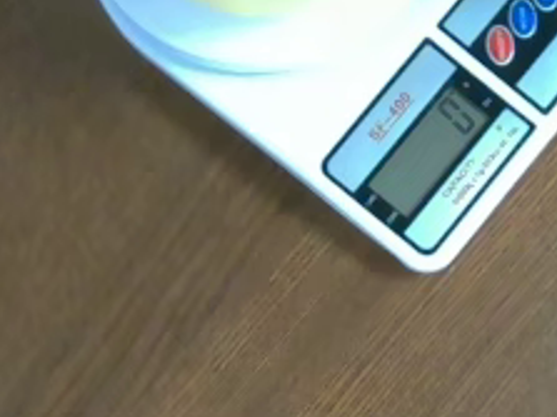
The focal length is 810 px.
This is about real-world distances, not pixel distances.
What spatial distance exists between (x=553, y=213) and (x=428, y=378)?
8.4cm

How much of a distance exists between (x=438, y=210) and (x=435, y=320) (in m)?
0.04

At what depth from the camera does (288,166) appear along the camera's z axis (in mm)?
321

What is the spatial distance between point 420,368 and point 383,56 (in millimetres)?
123

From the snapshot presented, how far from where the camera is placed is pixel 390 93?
320 millimetres

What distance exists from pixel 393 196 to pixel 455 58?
0.197 ft

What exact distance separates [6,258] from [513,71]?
22.1cm

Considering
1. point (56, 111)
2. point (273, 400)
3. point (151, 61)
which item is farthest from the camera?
point (56, 111)

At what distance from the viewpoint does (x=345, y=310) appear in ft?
1.06

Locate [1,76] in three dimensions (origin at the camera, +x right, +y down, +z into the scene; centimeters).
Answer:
(-11.8, -5.6, 37.4)

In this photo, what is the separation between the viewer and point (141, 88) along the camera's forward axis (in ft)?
1.19

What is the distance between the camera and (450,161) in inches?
12.38

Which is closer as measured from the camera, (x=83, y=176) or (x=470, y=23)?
(x=470, y=23)

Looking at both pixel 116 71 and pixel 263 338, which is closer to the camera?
pixel 263 338

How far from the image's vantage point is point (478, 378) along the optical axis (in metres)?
0.31

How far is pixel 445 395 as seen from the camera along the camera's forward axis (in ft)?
1.01

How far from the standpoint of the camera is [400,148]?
317 millimetres

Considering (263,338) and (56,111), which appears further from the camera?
(56,111)

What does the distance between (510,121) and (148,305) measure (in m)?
0.16

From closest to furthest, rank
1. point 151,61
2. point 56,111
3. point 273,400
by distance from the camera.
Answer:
point 273,400 → point 151,61 → point 56,111

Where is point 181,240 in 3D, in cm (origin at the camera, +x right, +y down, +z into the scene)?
(-3.9, 1.4, 34.2)

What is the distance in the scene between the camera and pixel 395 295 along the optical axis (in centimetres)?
32.2

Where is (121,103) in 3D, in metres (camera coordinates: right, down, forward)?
(-0.065, -0.043, 0.362)
